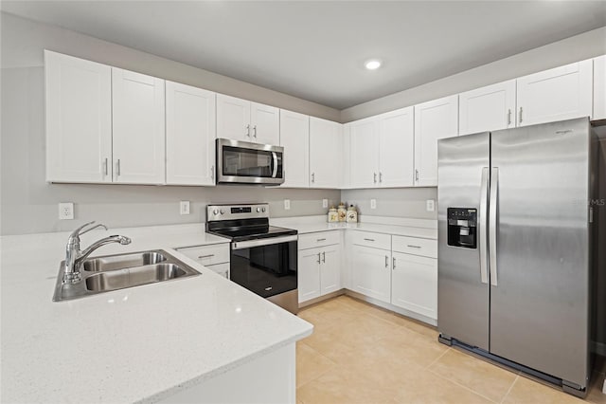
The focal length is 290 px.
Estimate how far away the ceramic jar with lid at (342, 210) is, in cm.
400.4
